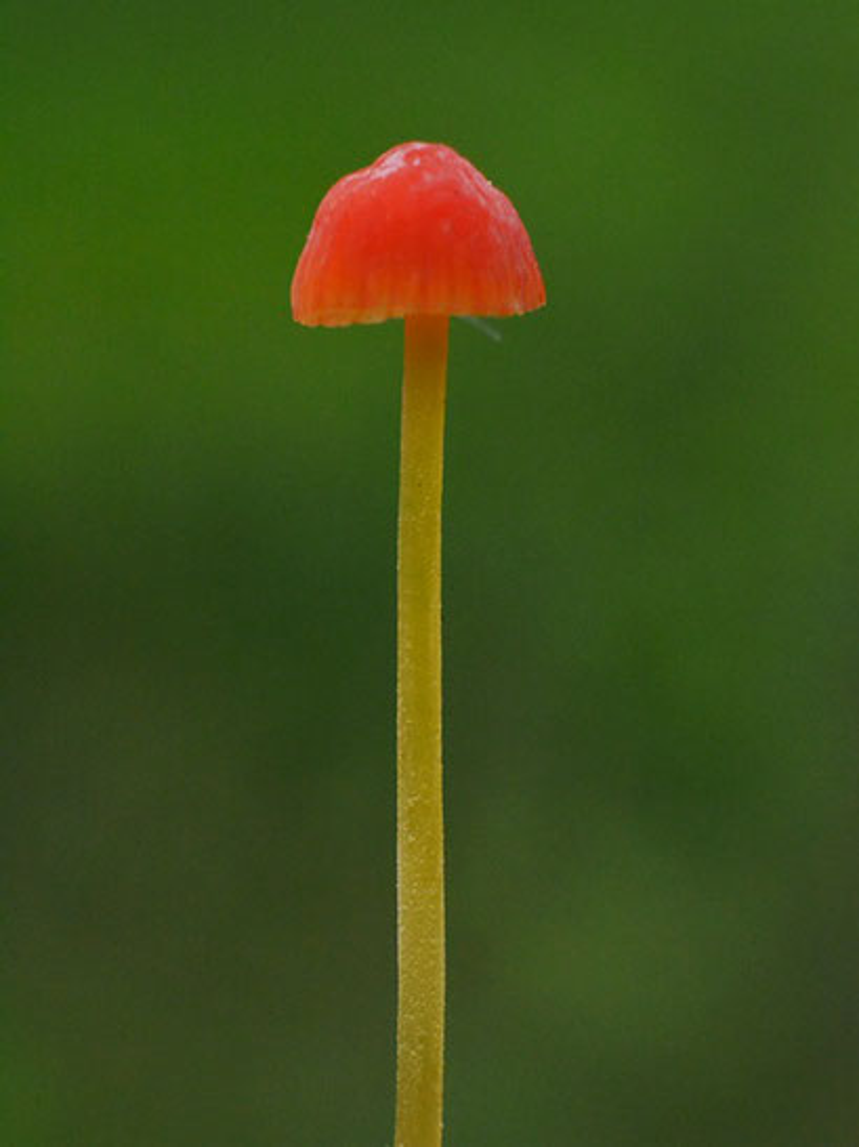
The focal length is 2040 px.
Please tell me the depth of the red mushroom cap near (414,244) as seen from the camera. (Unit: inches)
Its depth is about 3.2 inches.
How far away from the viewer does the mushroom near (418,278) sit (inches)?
Close to 3.1 inches.
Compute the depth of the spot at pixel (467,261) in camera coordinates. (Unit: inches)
Approximately 3.2 inches.
